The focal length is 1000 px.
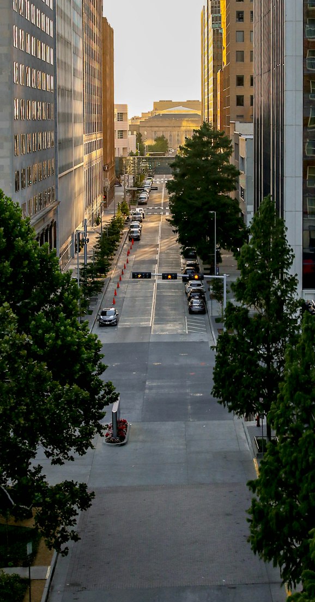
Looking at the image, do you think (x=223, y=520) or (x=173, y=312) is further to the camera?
(x=173, y=312)

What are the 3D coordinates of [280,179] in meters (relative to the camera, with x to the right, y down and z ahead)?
(9.05, -8.95, 73.21)

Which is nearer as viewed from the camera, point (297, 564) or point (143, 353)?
point (297, 564)

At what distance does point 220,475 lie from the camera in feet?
132

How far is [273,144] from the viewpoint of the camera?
78519mm

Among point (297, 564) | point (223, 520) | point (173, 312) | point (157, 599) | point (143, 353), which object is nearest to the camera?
point (297, 564)

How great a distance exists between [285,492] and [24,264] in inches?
573

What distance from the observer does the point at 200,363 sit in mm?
60745

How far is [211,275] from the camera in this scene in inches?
2764

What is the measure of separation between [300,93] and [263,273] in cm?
3547

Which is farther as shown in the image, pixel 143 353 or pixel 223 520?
pixel 143 353

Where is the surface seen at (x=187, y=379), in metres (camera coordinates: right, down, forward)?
(1.67, 4.45, 56.51)

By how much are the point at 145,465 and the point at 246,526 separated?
7584 mm

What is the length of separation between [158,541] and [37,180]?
162ft

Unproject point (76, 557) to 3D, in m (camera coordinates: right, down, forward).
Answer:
(-2.66, 8.41, 33.11)

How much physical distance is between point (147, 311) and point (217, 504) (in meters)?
42.9

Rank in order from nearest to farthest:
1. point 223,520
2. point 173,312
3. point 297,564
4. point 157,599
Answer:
point 297,564 → point 157,599 → point 223,520 → point 173,312

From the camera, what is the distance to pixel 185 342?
66987 mm

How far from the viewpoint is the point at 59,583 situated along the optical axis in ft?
103

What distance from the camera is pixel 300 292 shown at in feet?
224

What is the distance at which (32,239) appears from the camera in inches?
1468

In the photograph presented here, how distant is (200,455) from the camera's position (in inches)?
1688

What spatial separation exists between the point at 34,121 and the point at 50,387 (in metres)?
50.7
